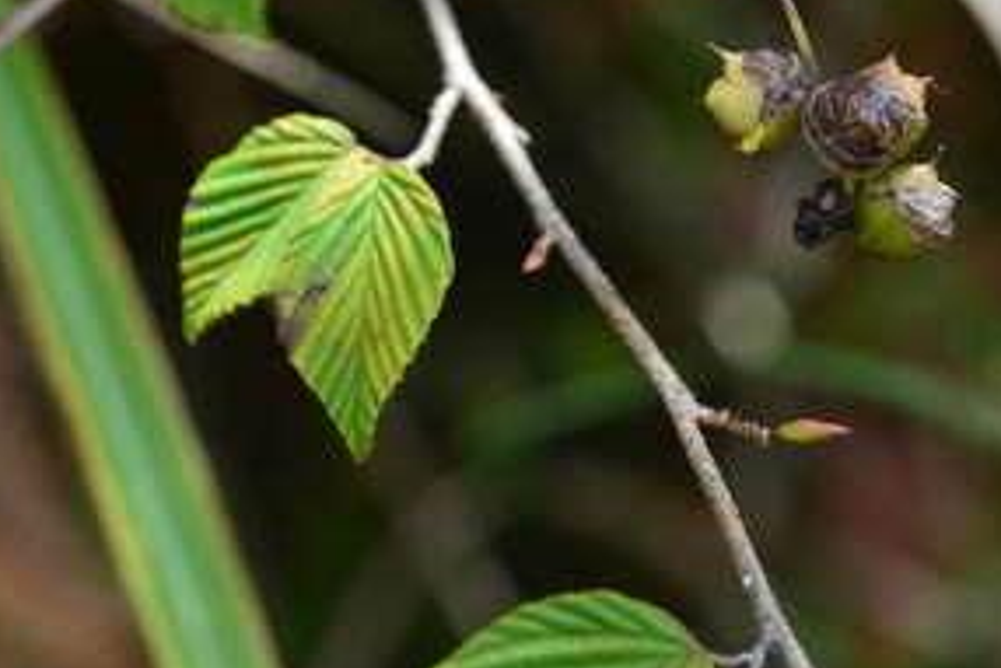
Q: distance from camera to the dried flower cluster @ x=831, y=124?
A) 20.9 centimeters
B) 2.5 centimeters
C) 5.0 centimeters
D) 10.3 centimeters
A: A)
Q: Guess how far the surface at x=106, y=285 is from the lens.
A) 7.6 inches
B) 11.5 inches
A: B)
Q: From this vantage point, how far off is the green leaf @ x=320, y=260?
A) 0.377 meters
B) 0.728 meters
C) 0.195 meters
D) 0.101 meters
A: C)
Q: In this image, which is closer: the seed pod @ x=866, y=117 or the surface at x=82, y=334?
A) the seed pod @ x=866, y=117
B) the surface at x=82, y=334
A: A)
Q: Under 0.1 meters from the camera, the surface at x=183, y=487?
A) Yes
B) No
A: B)
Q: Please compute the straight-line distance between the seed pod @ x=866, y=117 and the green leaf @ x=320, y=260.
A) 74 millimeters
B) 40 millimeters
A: B)
